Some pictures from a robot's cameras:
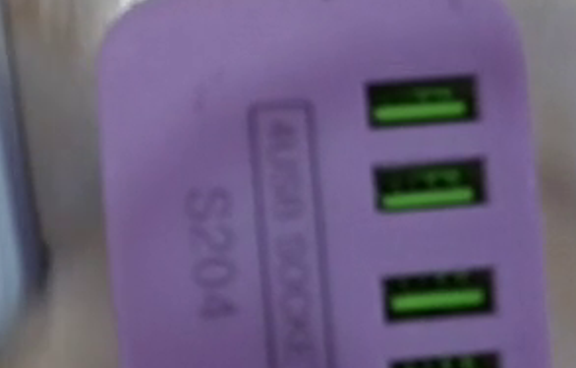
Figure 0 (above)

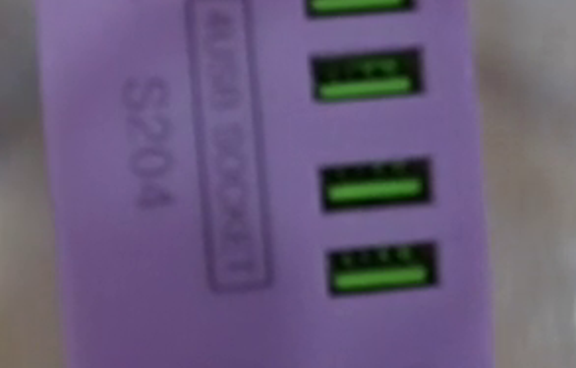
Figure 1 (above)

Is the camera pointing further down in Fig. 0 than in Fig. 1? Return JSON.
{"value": "no"}
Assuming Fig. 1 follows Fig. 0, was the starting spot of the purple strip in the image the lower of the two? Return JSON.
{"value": "yes"}
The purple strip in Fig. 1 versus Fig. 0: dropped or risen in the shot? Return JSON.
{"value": "risen"}
